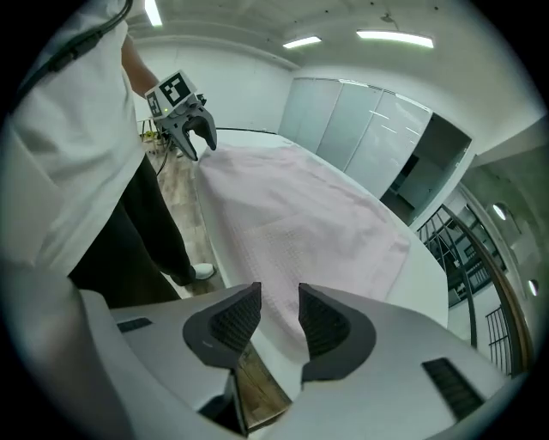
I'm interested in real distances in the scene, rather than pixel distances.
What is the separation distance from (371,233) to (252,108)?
5.250m

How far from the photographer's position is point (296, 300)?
0.148 metres

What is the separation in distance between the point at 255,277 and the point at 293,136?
4.893 metres

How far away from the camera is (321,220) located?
25.4cm

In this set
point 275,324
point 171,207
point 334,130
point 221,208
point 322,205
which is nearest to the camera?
point 275,324

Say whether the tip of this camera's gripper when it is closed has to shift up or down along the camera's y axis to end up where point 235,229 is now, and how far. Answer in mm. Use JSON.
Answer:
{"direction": "up", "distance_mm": 43}

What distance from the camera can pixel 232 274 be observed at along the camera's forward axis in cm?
15.2

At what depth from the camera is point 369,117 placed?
1.993m

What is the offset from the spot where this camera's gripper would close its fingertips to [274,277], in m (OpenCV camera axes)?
(0.002, 0.019, 0.056)

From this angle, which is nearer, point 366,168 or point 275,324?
point 275,324

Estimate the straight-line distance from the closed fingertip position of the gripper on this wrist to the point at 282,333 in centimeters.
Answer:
7.4

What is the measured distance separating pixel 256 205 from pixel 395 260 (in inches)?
13.74

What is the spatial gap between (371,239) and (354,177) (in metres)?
3.174

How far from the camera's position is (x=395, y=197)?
11.674ft

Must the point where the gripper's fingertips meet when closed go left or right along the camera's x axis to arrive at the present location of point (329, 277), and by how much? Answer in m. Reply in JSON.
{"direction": "right", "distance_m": 0.086}

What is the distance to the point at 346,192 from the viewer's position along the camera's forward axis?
1.216 ft

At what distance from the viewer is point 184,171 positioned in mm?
1620

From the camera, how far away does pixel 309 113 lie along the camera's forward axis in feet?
10.398

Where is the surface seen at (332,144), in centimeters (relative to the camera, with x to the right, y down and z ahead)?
(141.3, -204.7, 296.0)

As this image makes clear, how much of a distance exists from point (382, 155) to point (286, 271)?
10.632ft

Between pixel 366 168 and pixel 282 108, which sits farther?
pixel 282 108

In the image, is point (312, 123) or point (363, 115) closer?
point (363, 115)

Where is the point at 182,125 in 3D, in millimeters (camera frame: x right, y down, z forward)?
(-198, -198, 191)

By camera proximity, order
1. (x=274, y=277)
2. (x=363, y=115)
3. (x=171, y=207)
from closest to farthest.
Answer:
(x=274, y=277) < (x=171, y=207) < (x=363, y=115)

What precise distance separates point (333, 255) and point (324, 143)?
3862 millimetres

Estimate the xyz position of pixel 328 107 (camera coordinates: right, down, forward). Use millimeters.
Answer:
(1337, -3056, 2641)

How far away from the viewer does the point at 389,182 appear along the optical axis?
7.045ft
